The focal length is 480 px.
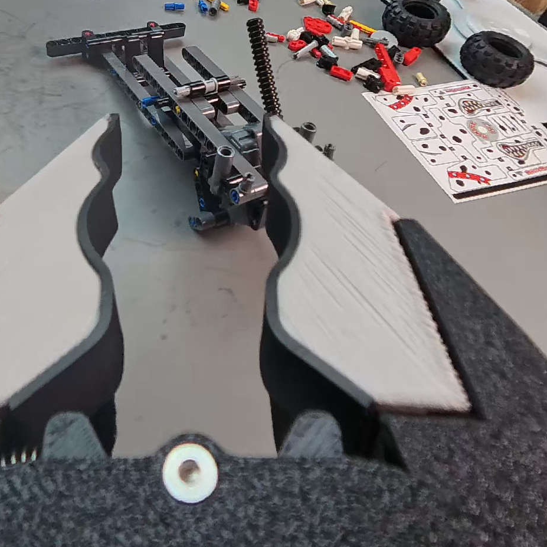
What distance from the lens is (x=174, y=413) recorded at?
19.9 centimetres

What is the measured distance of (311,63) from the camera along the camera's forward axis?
14.01 inches

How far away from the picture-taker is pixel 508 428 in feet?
0.235

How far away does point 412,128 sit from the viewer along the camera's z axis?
34.7 centimetres

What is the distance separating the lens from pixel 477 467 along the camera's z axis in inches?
2.66

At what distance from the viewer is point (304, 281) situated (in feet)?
0.277

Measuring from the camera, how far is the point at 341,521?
0.057 metres

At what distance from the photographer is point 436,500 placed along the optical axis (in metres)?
0.060

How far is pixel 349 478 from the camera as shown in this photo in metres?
0.060
